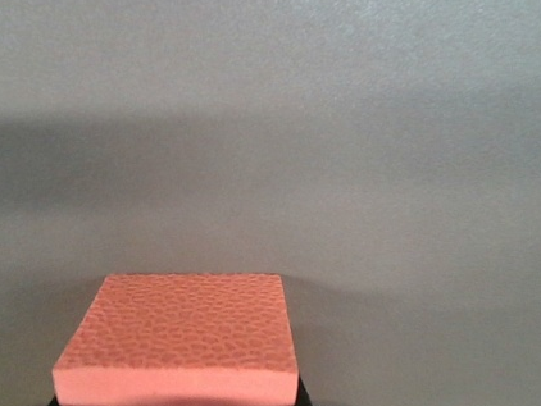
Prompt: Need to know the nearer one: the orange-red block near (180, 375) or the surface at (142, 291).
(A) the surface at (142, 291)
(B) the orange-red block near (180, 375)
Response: B

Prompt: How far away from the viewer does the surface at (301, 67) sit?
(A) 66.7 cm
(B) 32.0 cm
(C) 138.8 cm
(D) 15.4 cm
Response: D

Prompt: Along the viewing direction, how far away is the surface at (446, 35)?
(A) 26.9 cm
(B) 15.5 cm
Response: B

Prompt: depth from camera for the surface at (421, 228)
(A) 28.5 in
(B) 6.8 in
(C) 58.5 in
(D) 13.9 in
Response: B

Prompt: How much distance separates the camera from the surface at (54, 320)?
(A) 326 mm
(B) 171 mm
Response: B

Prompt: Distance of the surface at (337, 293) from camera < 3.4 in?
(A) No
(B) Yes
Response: A

